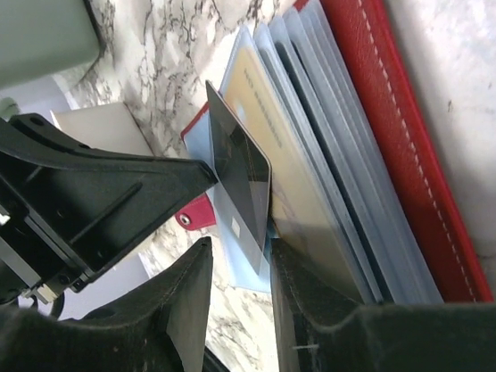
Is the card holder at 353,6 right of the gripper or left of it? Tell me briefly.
Right.

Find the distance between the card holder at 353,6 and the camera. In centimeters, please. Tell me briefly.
About 8.0 cm from the camera.

